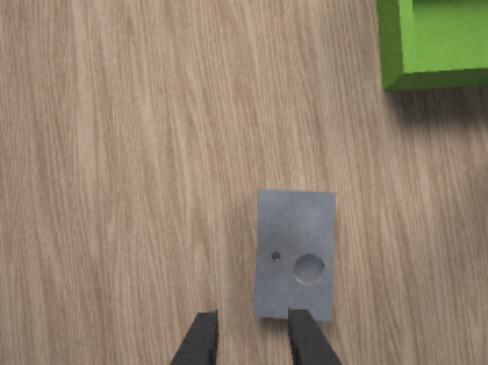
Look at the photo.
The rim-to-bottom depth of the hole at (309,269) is 0.9 centimeters.
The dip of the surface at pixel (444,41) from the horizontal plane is 0°.
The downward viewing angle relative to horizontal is 86°.
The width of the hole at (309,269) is 2.2 centimeters.
